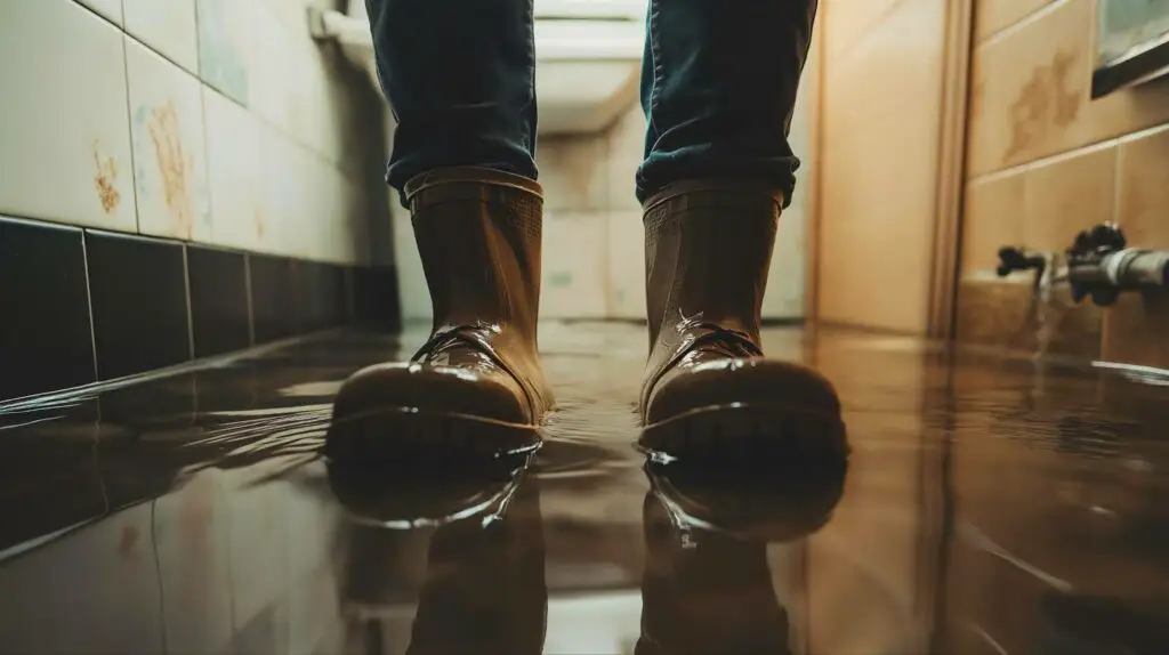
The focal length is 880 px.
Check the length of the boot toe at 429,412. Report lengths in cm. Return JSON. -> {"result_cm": 11}
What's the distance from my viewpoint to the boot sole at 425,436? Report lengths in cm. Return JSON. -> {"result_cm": 47}
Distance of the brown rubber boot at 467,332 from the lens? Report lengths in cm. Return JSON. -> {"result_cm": 55}
